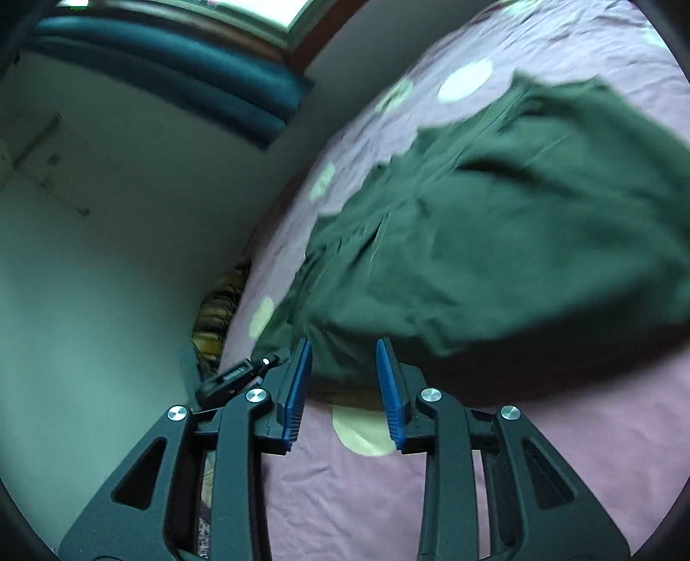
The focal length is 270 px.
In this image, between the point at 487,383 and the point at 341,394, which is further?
the point at 341,394

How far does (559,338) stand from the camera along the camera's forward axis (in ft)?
0.328

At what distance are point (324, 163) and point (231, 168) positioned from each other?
49.3 cm

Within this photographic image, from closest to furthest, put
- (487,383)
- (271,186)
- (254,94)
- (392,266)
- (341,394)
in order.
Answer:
(487,383) < (392,266) < (341,394) < (254,94) < (271,186)

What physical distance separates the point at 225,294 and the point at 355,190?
629 mm

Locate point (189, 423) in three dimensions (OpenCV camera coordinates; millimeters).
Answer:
(-49, 44, 64)

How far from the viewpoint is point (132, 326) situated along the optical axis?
0.844m

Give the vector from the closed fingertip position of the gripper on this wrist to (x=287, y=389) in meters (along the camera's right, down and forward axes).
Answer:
(-0.021, 0.000, -0.045)

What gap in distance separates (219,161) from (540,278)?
1069 mm

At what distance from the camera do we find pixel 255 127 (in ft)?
2.023

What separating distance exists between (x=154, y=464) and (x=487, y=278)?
0.168 meters

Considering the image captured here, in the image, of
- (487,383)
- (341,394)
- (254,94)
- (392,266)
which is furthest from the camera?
(254,94)

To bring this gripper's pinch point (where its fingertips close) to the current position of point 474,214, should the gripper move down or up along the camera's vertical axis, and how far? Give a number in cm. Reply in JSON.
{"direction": "up", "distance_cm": 8.0}

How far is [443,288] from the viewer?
15.2cm

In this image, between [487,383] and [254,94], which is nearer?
[487,383]

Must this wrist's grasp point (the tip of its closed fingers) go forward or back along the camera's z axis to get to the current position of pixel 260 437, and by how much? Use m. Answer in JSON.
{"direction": "back", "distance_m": 0.064}

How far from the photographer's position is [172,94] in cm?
49.5

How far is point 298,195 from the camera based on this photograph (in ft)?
2.448

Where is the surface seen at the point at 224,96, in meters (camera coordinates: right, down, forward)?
(-0.333, -0.507, 0.543)

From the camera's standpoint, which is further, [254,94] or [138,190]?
[138,190]

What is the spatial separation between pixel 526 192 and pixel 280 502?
0.441 m

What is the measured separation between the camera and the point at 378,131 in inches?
18.82

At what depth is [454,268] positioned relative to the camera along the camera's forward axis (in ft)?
0.506

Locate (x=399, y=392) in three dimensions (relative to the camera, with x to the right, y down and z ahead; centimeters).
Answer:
(1.7, 3.7, 8.2)

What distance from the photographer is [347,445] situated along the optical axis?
23.7cm

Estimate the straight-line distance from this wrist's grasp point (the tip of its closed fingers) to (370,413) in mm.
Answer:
140

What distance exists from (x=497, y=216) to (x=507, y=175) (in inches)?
1.23
